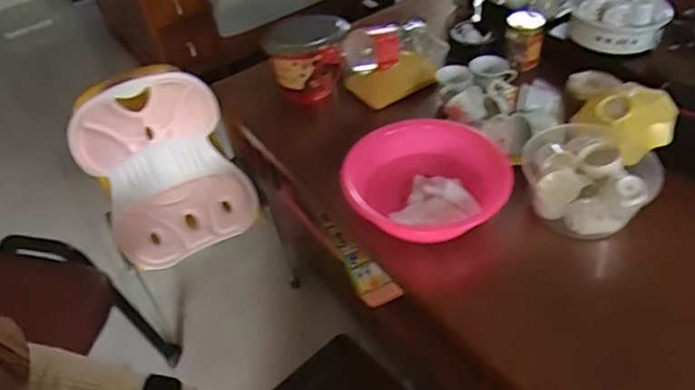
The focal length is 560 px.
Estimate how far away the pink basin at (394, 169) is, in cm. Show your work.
Edges: (340, 181), (513, 181)
Real span ≈ 34.0 cm
Span in the image = 513 - 340 = 173 px
Distance from the camera = focal length · real span / span in the image = 560 · 34.0 / 173 = 110.1 cm
